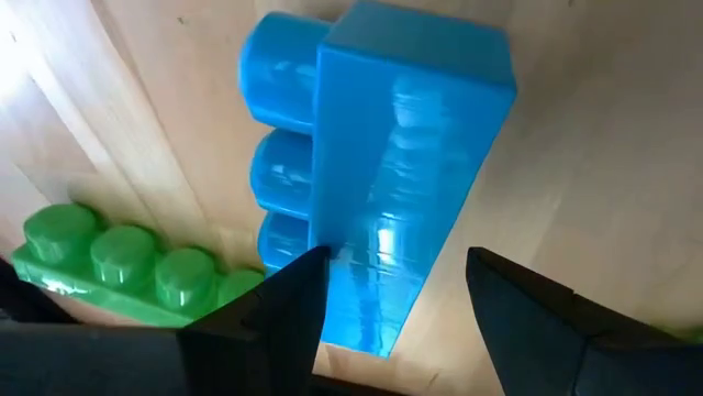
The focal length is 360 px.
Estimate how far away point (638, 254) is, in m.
0.124
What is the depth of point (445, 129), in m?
0.073
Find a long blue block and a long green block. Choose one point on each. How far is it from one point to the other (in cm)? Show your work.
Long blue block: pixel (385, 91), depth ≈ 7.1 cm
Long green block: pixel (99, 263), depth ≈ 16.6 cm
Offset across the image ≈ 13.7 cm
Depth offset = 16.6 - 7.1 = 9.5 cm
Straight-line distance = √(offset across the image² + depth offset²) = √(13.7² + 9.5²) = 16.7 cm
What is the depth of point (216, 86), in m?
0.116
